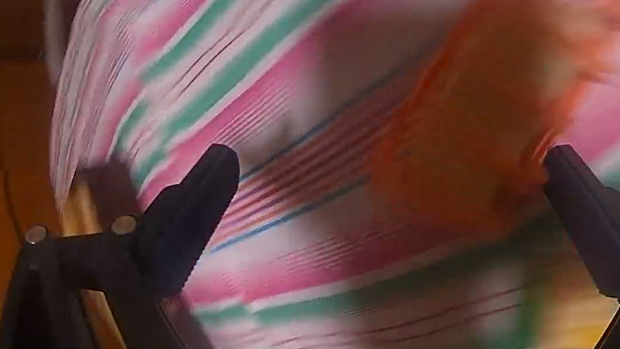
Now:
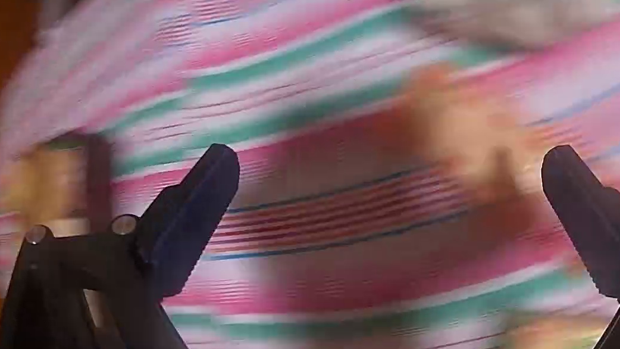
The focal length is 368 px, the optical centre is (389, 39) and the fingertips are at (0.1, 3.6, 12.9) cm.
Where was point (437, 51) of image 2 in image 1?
out of view
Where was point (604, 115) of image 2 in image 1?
out of view
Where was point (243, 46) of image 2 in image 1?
[177, 17]
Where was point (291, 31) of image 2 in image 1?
out of view
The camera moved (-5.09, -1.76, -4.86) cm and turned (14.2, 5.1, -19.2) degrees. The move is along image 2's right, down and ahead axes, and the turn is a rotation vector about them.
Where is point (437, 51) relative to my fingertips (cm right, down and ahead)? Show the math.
In image 1: out of view, so can't triangulate
Depth ≈ 21.4 cm
Right of the camera = (x - centre x) × depth / focal length = (437 - 389) × 21.4 / 368 = 2.8 cm
Down from the camera = (y - centre y) × depth / focal length = (51 - 39) × 21.4 / 368 = 0.7 cm
From the fingertips = (right, down, depth) - fingertips = (2.8, 0.7, 21.4) - (0.1, 3.6, 12.9) = (2.7, -2.9, 8.5) cm
Is that point where the fingertips would close? no
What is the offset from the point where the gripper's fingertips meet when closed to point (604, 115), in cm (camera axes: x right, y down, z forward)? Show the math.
In image 1: out of view, so can't triangulate
Depth ≈ 17.0 cm
Right of the camera ≈ 11.6 cm
Down from the camera ≈ 4.1 cm
From the fingertips = (right, down, depth) - fingertips = (11.6, 4.1, 17.0) - (0.1, 3.6, 12.9) = (11.5, 0.5, 4.1) cm
Is that point where the fingertips would close? no
